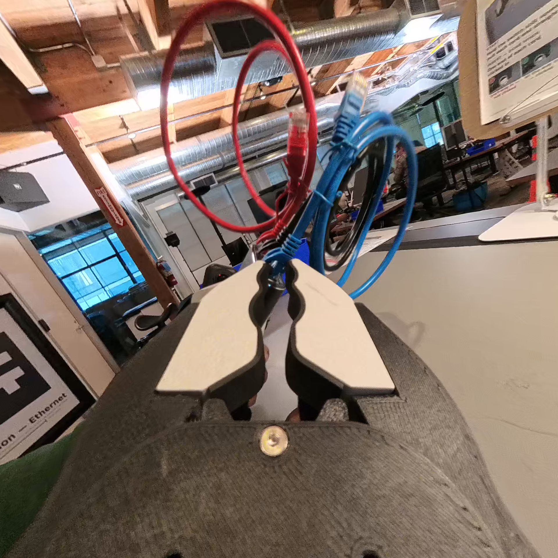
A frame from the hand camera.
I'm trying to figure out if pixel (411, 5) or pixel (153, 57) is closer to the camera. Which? Pixel (153, 57).
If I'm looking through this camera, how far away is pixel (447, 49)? 4.95 m.
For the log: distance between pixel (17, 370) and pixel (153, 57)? 2.74 m.
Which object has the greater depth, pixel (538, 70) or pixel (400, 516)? Pixel (538, 70).
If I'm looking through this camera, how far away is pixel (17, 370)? 0.47 m.
